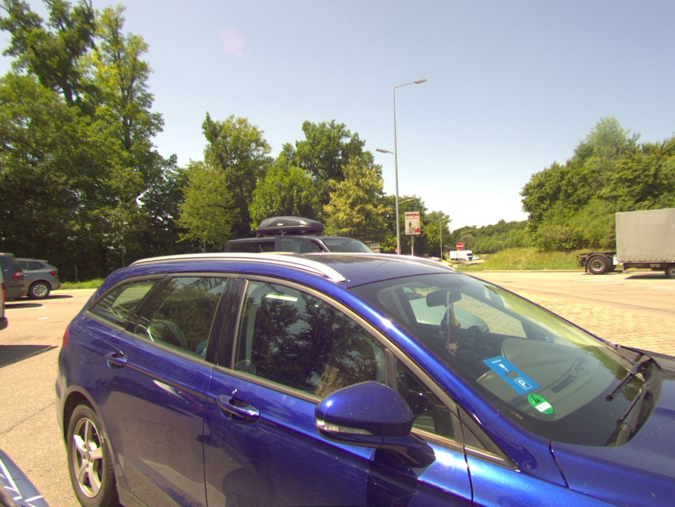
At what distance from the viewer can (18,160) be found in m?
26.9

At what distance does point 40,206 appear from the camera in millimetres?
24662

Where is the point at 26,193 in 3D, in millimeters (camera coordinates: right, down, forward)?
(-19162, -3588, 25732)

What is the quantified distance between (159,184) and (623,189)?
4160cm

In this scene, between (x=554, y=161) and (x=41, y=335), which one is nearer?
(x=41, y=335)

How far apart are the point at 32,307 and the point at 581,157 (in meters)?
54.4

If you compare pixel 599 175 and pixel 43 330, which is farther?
pixel 599 175

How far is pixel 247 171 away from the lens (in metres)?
49.0

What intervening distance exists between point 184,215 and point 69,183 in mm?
9210

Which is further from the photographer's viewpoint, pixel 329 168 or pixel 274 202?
pixel 329 168

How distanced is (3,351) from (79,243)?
82.6 ft

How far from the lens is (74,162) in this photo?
25830mm

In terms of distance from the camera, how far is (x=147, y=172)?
39.2m

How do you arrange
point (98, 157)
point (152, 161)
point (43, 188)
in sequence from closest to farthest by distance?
point (43, 188) < point (98, 157) < point (152, 161)

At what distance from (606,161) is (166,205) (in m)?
43.8

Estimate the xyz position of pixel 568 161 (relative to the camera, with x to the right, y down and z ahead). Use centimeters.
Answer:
(2695, -1041, 4943)

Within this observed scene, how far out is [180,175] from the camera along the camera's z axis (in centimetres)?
4191

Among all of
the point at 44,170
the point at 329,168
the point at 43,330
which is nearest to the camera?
the point at 43,330

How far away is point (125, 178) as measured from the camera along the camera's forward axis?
25306 millimetres

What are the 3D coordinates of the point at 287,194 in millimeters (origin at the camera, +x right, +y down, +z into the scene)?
(-4164, -4738, 34666)

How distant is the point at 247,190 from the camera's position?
46791 mm

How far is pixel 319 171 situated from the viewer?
78.3m

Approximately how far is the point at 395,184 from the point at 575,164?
109 ft
